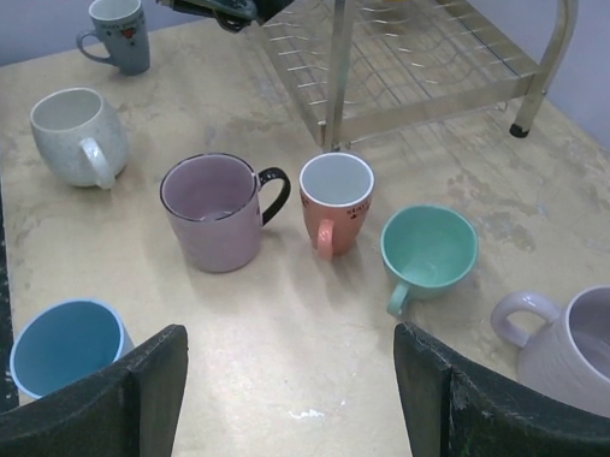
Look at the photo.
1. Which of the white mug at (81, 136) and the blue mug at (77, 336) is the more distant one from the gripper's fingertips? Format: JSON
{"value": "white mug"}
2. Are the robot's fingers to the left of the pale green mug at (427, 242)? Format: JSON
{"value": true}
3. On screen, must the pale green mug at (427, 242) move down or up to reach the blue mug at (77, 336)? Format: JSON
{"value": "down"}
